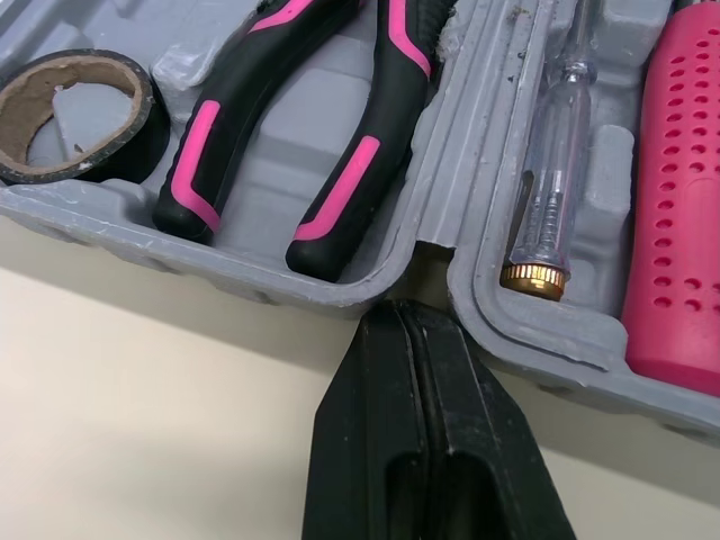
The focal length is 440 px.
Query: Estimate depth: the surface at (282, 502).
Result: 3.4 inches.
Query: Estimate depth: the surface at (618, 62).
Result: 4.5 inches.
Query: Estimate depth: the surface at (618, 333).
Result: 3.1 inches.
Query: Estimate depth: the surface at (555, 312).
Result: 3.2 inches.
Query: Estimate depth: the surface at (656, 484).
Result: 3.4 inches.
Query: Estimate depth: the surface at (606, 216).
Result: 3.9 inches.
